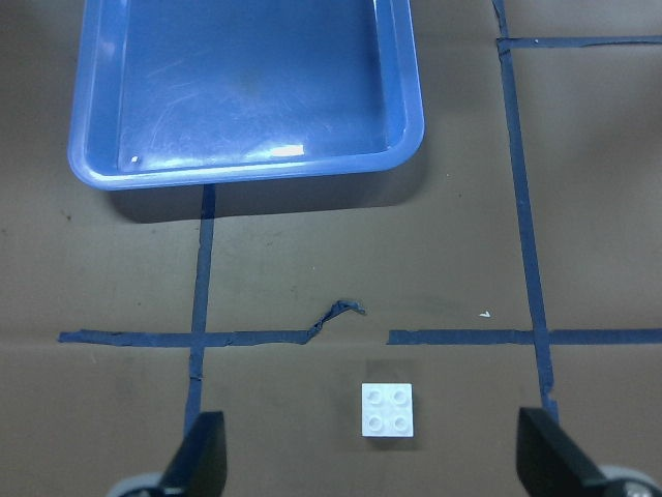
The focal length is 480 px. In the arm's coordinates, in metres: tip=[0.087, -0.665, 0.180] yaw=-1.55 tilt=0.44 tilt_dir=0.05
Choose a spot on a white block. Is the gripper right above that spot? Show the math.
White block: pixel (387, 404)
Where the gripper would land: (358, 417)
Error right in the image: about 0.018 m
Error up in the image: about 0.009 m
Image right, in the arm's axes = (cos(yaw), sin(yaw)) = (cos(-1.55), sin(-1.55)) = (0.021, -1.000)
Image up, in the arm's axes = (-sin(yaw), cos(yaw)) = (1.000, 0.021)
Move = error right * image right + error up * image up = 0.018 * (0.021, -1.000) + 0.009 * (1.000, 0.021) = (0.009, -0.018) m
Goal = tip + move = (0.087, -0.665) + (0.009, -0.018) = (0.096, -0.683) m
Distance to move = sqrt(0.009^2 + (-0.018)^2) = 0.02012 m
Lined up (within 0.02 m)? 0.02012 >= 0.02, so no
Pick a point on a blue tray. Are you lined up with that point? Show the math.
Blue tray: pixel (201, 90)
Where the gripper would land: (358, 417)
Error right in the image: about -0.121 m
Error up in the image: about 0.258 m
Image right, in the arm's axes = (cos(yaw), sin(yaw)) = (cos(-1.55), sin(-1.55)) = (0.021, -1.000)
Image up, in the arm's axes = (-sin(yaw), cos(yaw)) = (1.000, 0.021)
Move = error right * image right + error up * image up = -0.121 * (0.021, -1.000) + 0.258 * (1.000, 0.021) = (0.255, 0.126) m
Goal = tip + move = (0.087, -0.665) + (0.255, 0.126) = (0.342, -0.539) m
Distance to move = sqrt(0.255^2 + 0.126^2) = 0.284 m
Lined up (within 0.02 m)? 0.284 >= 0.02, so no
